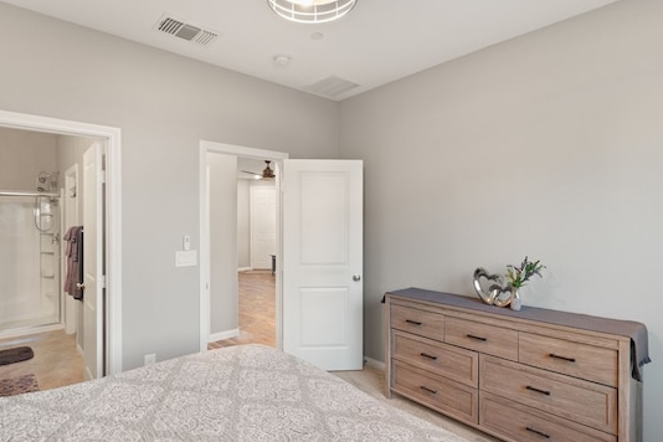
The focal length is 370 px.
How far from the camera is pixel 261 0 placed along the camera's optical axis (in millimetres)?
2217

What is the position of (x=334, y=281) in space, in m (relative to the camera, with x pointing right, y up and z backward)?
(0.02, -0.58, -3.57)

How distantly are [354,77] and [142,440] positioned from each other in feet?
10.3

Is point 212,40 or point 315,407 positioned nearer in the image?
point 315,407

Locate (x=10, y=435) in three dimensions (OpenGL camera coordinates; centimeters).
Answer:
(-105, -70, -113)

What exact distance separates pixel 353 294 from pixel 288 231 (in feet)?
2.88

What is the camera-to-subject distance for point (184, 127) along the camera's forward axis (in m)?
2.87

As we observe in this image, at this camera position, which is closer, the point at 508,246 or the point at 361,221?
the point at 508,246

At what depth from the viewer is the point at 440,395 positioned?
8.74ft

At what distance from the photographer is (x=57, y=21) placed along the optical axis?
7.56 feet

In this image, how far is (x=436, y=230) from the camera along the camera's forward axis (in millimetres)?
3202

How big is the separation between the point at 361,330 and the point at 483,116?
218 centimetres

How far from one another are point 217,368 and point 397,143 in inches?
101

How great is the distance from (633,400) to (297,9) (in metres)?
2.91

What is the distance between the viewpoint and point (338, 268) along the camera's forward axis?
3.57m

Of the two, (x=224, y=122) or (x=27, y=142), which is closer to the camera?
(x=224, y=122)

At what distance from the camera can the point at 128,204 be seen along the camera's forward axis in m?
2.56

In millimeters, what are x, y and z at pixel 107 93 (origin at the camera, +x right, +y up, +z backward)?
(-1560, 883, -2493)

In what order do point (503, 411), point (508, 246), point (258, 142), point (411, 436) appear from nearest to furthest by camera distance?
1. point (411, 436)
2. point (503, 411)
3. point (508, 246)
4. point (258, 142)

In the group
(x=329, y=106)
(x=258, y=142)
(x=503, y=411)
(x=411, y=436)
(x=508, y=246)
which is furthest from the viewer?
(x=329, y=106)

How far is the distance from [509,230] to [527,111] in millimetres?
845

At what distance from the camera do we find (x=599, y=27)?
94.4 inches

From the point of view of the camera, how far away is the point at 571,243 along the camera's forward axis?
97.3 inches
